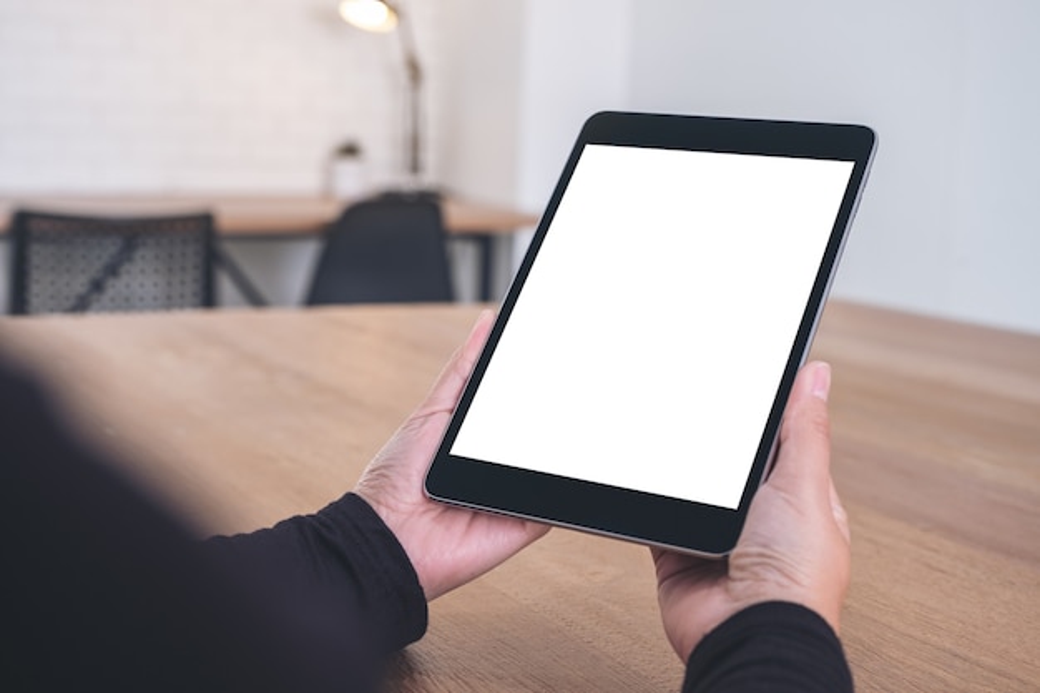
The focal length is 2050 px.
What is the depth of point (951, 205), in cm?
449.5
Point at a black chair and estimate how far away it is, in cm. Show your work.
Pixel: (110, 263)
Opposite edges: (12, 265), (218, 260)
Span in the image = √((218 - 12)² + (265 - 260)²) = 206 px
True span ≈ 46.0 cm
Distance = focal length · true span / span in the image = 2050 · 46.0 / 206 = 457.8 cm
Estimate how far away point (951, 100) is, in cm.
444.1
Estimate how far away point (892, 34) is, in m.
4.617
